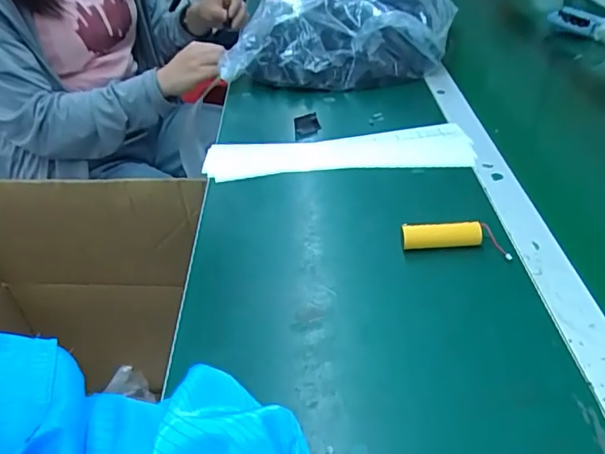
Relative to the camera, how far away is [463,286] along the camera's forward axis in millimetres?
424

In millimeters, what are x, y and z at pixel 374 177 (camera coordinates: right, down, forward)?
(81, -55, 573)

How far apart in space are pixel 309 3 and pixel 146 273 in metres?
0.512

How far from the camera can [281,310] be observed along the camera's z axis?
0.425m

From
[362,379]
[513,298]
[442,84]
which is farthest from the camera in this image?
[442,84]

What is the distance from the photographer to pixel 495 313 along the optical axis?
39.5cm

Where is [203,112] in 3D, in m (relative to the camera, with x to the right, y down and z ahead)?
(-0.188, -0.220, 0.993)

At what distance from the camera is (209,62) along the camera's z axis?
0.769 meters

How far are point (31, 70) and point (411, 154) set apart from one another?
0.560 meters

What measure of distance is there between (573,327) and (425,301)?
115 mm

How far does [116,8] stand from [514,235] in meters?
0.738

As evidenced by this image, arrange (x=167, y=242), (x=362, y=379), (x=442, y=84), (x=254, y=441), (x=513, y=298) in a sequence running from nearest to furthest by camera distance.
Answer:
1. (x=254, y=441)
2. (x=362, y=379)
3. (x=513, y=298)
4. (x=442, y=84)
5. (x=167, y=242)

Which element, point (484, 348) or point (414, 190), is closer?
point (484, 348)

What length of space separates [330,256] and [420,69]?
417mm

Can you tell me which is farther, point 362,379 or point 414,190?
point 414,190

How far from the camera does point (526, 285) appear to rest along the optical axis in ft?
1.402

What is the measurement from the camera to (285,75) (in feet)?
2.469

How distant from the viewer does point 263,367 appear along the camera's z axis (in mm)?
376

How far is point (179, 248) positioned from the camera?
851mm

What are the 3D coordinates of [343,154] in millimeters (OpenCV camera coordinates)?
(52, -90, 640)

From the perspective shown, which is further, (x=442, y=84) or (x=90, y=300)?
(x=90, y=300)

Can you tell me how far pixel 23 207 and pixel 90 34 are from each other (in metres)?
0.291

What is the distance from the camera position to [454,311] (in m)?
0.401
